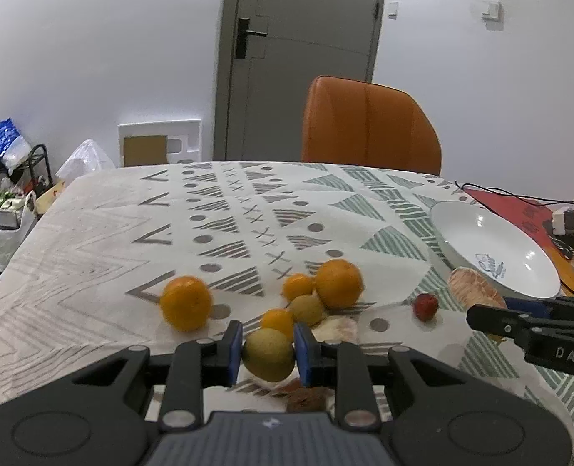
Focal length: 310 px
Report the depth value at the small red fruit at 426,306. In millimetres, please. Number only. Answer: 248
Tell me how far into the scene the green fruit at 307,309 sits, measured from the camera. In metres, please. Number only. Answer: 0.226
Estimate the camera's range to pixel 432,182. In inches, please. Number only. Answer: 22.9
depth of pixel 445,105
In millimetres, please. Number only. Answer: 1154
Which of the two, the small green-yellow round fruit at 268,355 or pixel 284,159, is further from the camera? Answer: pixel 284,159
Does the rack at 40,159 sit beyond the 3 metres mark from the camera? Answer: no
